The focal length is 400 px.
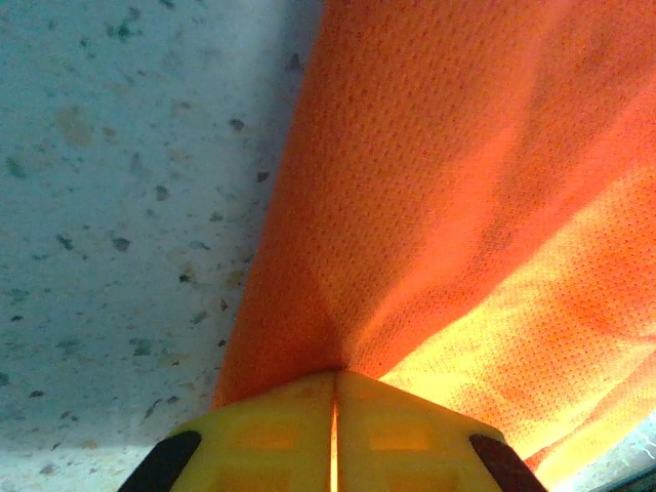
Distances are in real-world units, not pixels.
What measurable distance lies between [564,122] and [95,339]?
0.295ft

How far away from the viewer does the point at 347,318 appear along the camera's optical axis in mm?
78

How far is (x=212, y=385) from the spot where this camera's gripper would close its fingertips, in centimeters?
2.9

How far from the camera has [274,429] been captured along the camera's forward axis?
0.217 feet

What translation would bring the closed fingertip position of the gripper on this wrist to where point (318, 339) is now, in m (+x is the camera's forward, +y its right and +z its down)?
(-0.015, -0.003, -0.016)

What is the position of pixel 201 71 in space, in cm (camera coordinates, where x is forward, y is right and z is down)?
(4.8, -1.5, -2.1)

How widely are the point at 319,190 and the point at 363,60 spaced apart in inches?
0.76

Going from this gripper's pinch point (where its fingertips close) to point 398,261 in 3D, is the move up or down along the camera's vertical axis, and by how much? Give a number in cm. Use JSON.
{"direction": "up", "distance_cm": 3.1}

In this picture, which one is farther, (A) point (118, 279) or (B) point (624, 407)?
(B) point (624, 407)

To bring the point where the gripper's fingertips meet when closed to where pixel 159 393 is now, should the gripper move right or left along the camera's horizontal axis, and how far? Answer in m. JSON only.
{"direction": "left", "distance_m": 0.033}

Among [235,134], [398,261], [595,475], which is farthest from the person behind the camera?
[595,475]

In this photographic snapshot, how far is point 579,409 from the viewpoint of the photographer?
12.8cm

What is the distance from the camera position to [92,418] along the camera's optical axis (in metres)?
0.071

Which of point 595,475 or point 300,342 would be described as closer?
point 300,342

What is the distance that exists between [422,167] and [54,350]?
65mm

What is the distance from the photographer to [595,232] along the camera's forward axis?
0.096 metres

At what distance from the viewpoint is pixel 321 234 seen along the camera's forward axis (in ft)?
0.217

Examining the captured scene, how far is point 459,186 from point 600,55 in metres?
0.032

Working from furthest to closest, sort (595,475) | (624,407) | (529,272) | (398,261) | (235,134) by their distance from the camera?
(595,475) > (624,407) > (529,272) > (398,261) > (235,134)

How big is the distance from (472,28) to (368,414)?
0.063 meters

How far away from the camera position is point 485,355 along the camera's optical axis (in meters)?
0.110

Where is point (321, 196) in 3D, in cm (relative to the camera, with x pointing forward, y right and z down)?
(6.3, -0.1, -0.8)

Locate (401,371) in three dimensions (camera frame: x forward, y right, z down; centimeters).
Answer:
(9.9, 1.8, 3.1)

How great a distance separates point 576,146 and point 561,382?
2.97 inches

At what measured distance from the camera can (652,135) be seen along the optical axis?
82 mm

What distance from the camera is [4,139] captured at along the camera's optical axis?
4.4 centimetres

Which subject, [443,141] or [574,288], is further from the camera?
[574,288]
